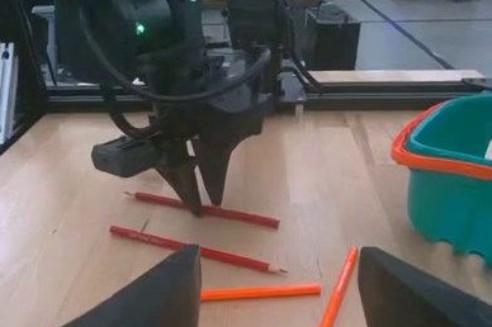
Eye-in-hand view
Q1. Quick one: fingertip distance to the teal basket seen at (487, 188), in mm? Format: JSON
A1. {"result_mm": 257}

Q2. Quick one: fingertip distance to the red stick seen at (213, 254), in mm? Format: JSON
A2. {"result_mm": 261}

